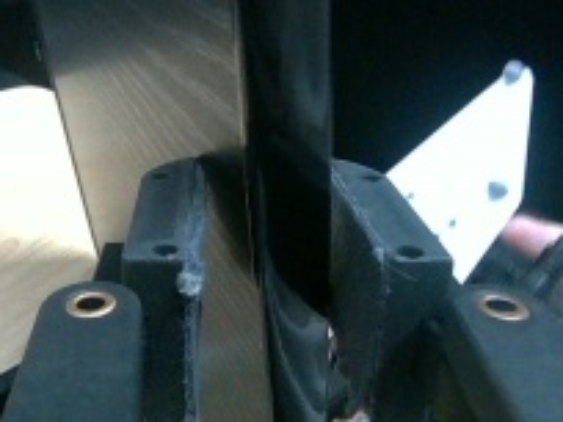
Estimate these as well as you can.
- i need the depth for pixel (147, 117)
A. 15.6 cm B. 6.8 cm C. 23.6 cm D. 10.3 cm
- A
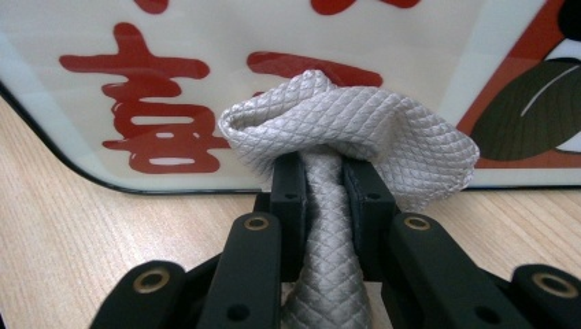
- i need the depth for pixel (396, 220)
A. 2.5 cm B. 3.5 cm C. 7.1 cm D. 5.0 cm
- C
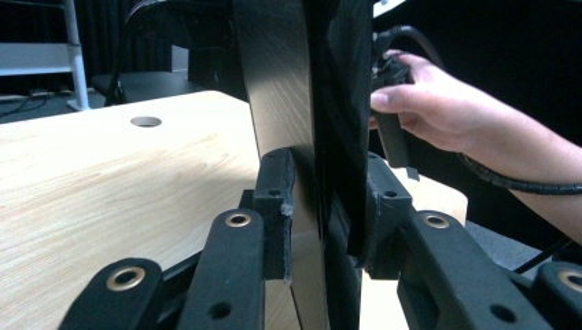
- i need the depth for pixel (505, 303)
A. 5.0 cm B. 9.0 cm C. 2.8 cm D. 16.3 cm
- A
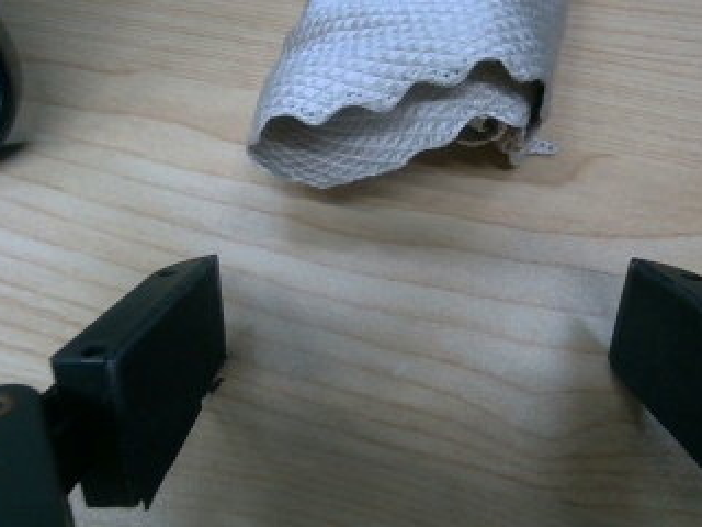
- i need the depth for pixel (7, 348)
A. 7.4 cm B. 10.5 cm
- B
